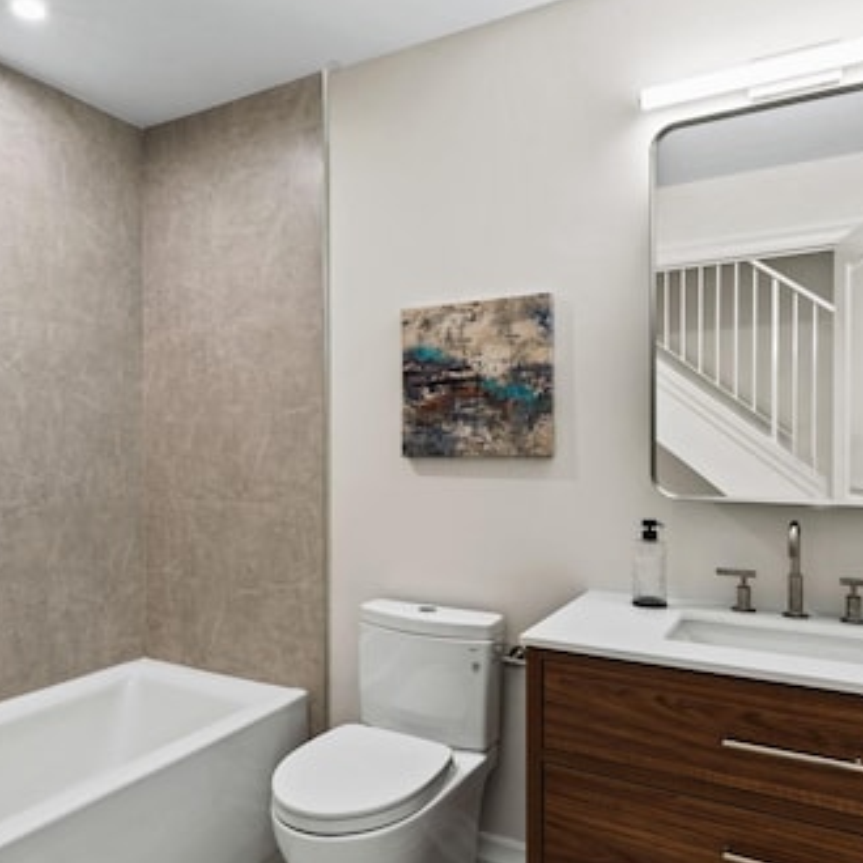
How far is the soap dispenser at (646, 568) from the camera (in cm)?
193.6
